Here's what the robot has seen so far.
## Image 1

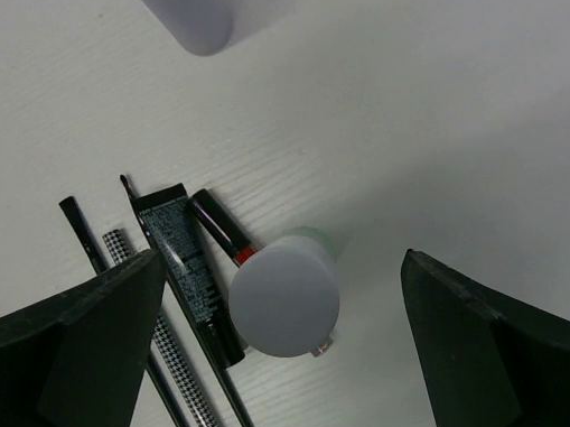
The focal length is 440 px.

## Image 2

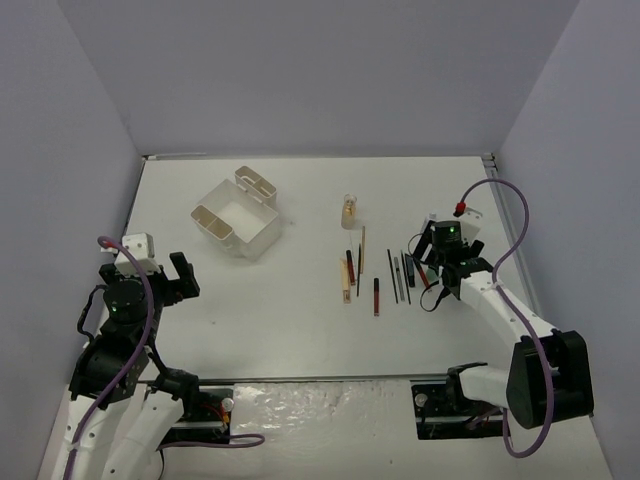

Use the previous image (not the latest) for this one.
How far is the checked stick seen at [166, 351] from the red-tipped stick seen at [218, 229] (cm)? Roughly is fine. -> 7 centimeters.
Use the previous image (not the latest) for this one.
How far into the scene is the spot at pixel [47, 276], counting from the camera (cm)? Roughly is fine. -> 25 centimeters.
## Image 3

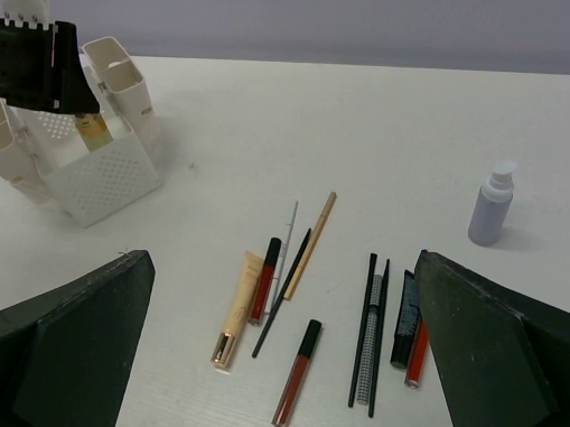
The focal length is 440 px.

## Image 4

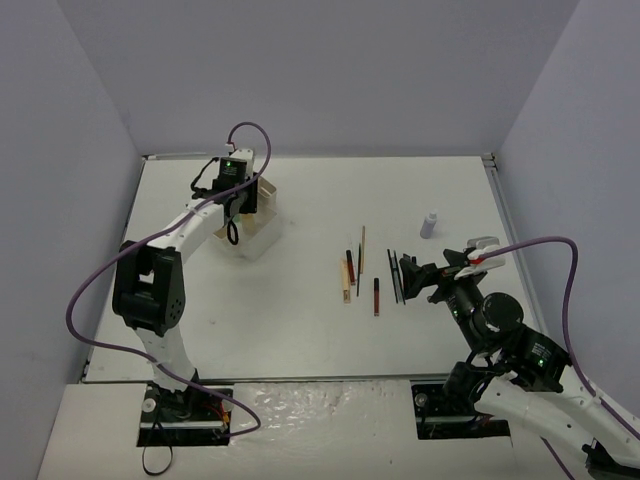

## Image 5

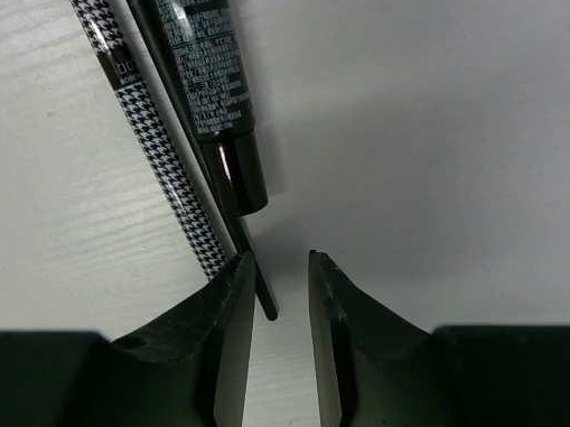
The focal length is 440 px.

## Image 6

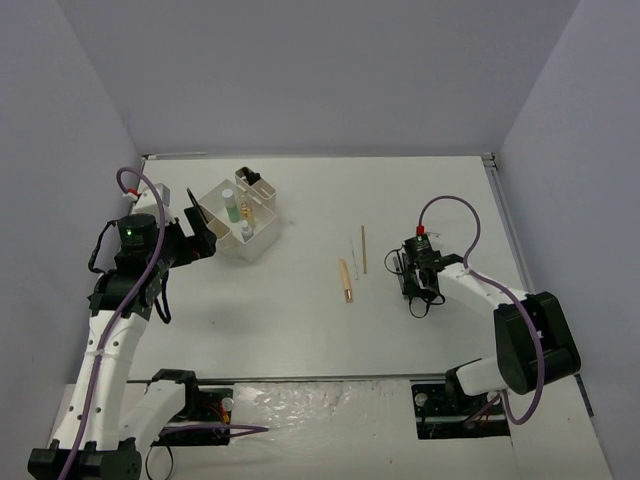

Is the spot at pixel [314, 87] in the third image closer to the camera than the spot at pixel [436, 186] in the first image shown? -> No.
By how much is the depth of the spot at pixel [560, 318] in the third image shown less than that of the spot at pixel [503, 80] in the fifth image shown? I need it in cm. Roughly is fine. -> 4 centimeters.
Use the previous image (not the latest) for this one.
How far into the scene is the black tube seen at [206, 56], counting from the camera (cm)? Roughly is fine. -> 11 centimeters.
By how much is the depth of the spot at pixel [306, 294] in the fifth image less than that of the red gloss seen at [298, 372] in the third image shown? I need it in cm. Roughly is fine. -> 26 centimeters.
